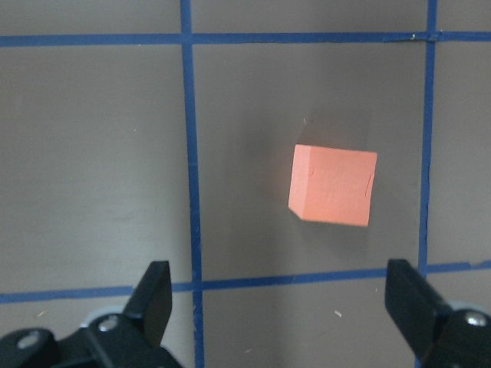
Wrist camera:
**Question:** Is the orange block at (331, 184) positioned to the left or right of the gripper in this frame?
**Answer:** Right

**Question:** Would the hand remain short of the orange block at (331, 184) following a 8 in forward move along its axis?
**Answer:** No

